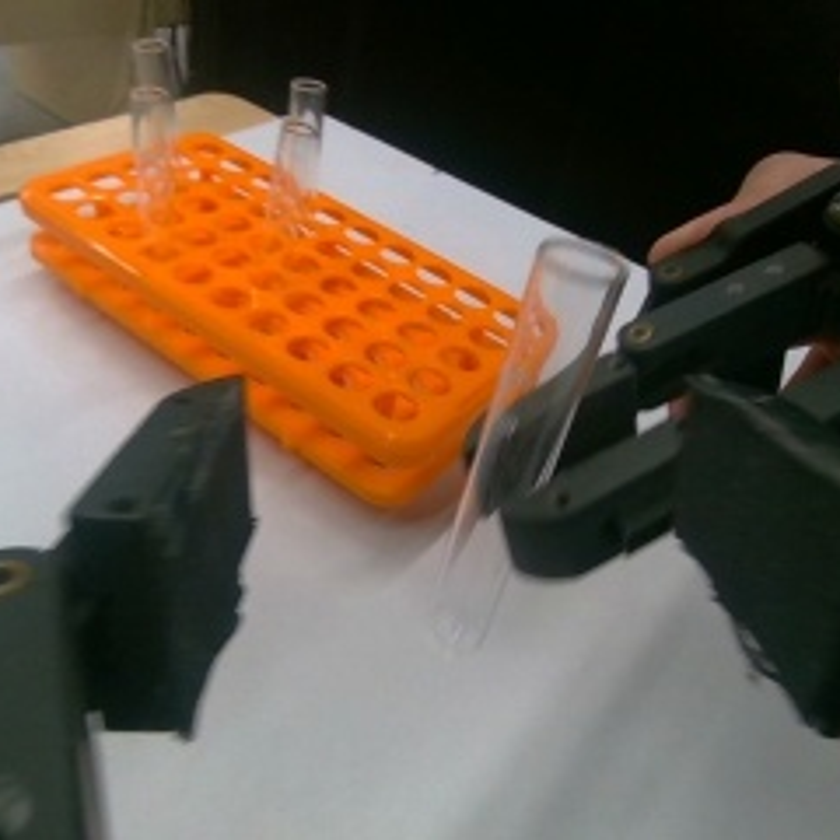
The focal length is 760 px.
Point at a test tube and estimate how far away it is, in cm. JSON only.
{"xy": [575, 278], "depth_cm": 11.9}
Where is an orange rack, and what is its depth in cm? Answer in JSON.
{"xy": [358, 327], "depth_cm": 32.2}
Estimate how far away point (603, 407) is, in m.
0.16
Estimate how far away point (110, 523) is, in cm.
7.3
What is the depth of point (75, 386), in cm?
33.3
